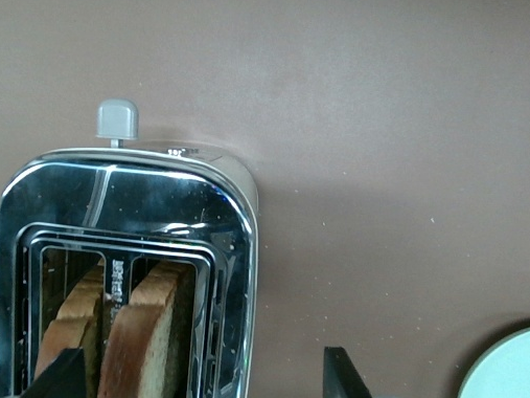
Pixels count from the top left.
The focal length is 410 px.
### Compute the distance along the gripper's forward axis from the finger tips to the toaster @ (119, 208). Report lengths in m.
Roughly 0.06 m ahead of the tips.

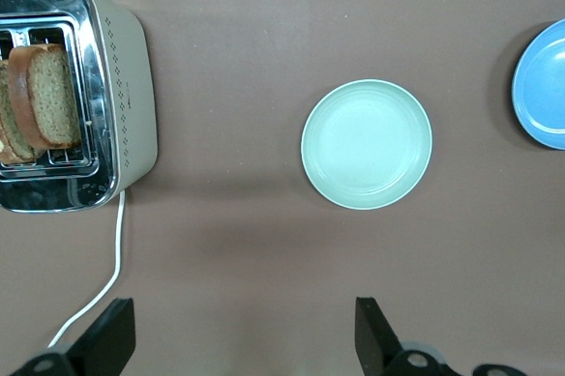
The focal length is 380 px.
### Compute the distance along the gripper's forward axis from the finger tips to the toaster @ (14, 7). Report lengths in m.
Roughly 0.22 m ahead of the tips.

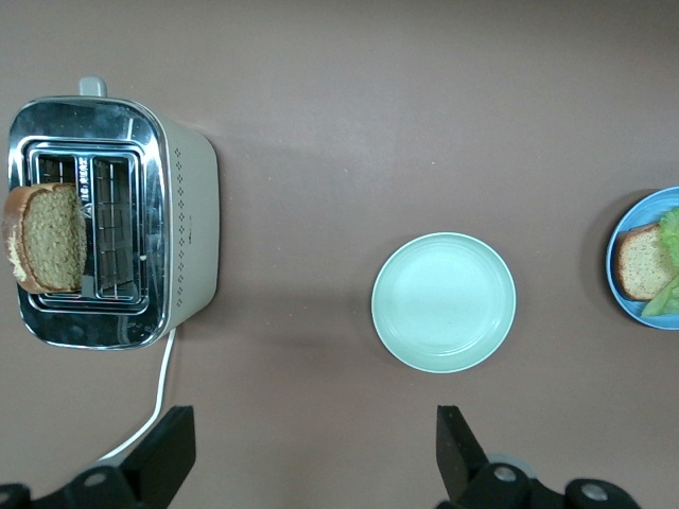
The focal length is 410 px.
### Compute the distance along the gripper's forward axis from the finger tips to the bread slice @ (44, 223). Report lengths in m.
Roughly 0.22 m ahead of the tips.

